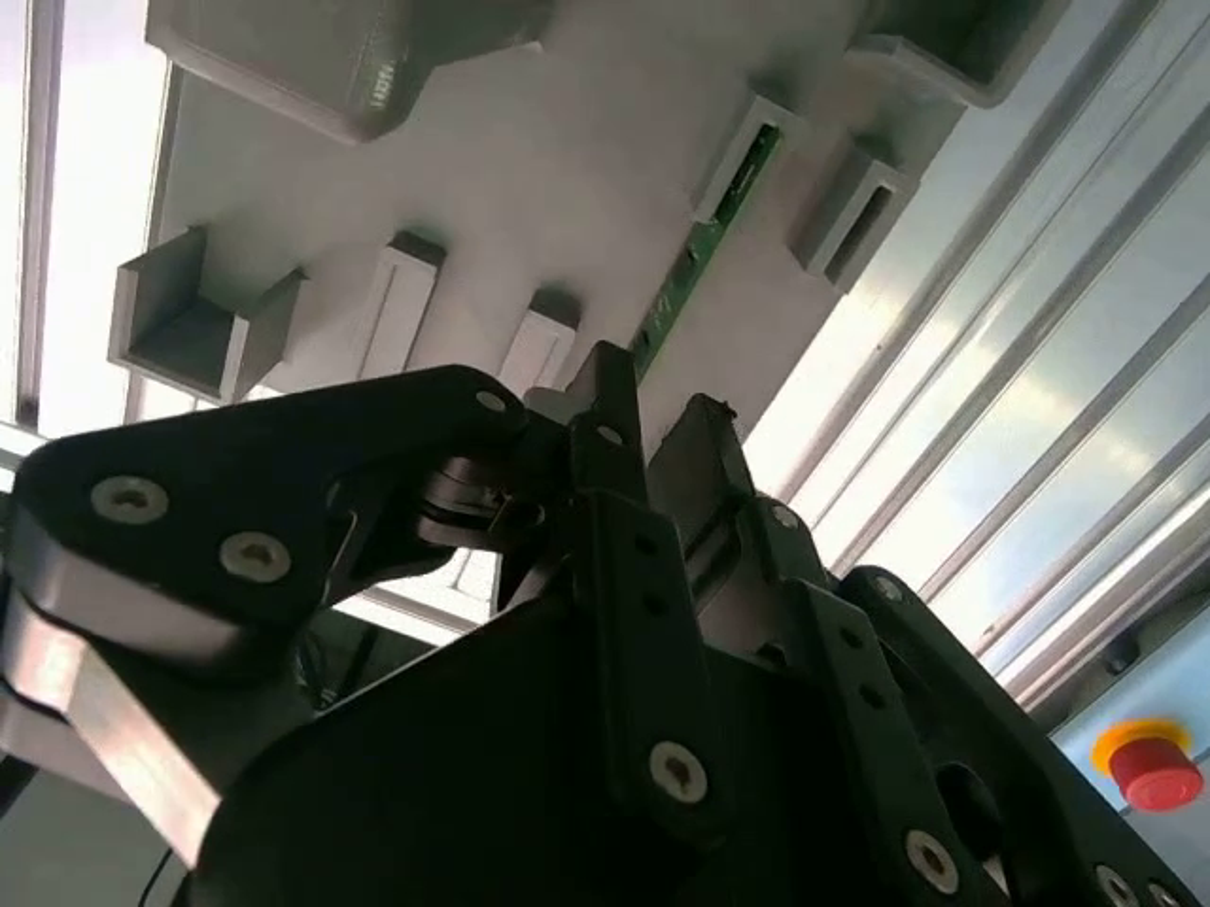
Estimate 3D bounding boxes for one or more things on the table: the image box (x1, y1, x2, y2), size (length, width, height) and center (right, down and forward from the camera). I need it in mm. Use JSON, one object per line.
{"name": "gray plastic slot holder", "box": [792, 144, 917, 293], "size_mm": [34, 18, 26], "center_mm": [69, -70, 217]}

